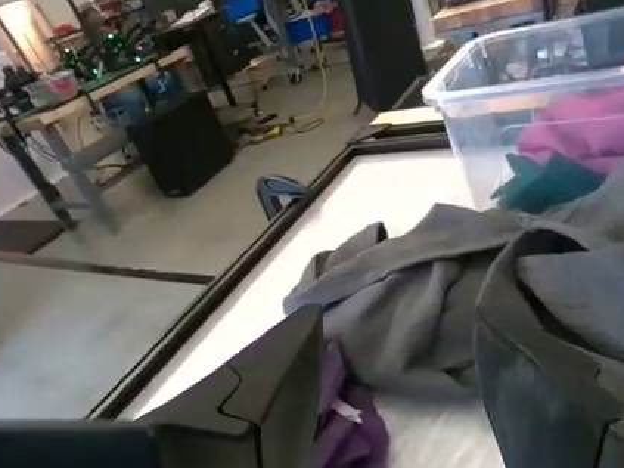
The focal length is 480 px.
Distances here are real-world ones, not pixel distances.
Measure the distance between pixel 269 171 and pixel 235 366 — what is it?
345.5 cm

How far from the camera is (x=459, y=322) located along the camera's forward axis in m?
0.34

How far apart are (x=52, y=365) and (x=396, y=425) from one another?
2407mm

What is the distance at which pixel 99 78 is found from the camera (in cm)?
382.0

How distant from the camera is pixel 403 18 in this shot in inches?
136.82

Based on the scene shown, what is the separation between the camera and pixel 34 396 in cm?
215.8

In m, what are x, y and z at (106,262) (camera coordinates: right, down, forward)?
(-1.286, 0.181, 3.159)

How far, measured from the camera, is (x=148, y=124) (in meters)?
3.47

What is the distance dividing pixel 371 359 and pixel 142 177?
422.1 cm

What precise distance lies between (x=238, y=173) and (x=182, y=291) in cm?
143.6

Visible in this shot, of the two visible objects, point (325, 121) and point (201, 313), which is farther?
point (325, 121)

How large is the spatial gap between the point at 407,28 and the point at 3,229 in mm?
3787

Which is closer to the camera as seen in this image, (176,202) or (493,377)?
(493,377)

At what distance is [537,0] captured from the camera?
4.448 feet

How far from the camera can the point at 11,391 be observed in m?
2.25

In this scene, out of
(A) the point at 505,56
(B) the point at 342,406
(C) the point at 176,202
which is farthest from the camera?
(C) the point at 176,202

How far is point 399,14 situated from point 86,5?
8.731 ft

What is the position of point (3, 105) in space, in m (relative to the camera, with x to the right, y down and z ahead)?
(-2.131, -0.890, 3.557)

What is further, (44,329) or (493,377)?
(44,329)

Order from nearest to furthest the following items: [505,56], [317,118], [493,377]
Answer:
[493,377]
[505,56]
[317,118]

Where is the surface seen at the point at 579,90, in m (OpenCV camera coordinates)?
(0.203, -0.109, 0.346)

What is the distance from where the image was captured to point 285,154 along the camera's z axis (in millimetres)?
3664

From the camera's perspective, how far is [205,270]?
8.457 feet
